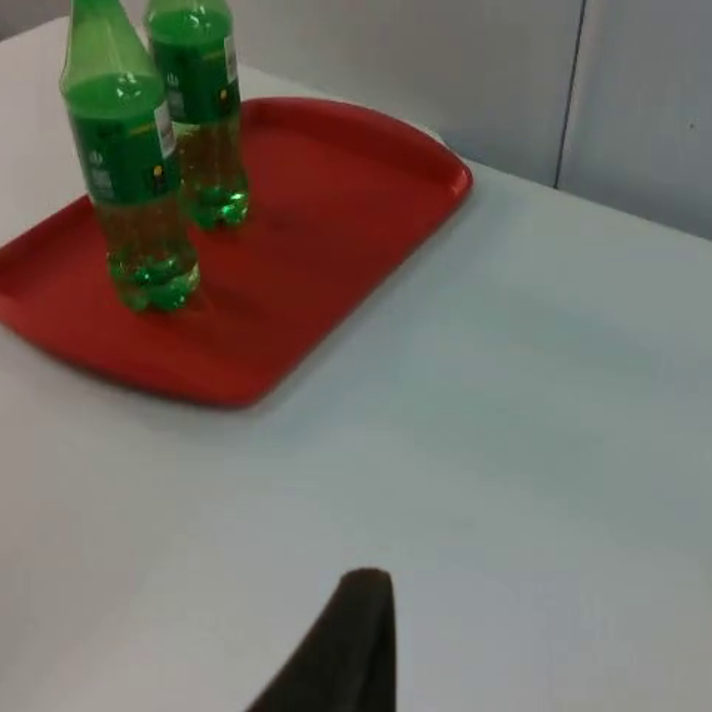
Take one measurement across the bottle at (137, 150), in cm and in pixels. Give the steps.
Actual size ≈ 5.9 cm
Endpoints: (82, 165), (175, 141)
Apparent size = √((175 - 82)² + (165 - 141)²) = 96 px
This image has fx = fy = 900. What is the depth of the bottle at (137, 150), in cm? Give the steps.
Distance = focal length × actual size / apparent size = 900 × 5.9 / 96 = 55.3 cm
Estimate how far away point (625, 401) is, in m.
0.609
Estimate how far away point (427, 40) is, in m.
0.818
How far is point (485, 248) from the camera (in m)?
0.733
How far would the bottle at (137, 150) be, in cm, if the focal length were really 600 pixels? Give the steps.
Distance = focal length × actual size / apparent size = 600 × 5.9 / 96 = 36.9 cm
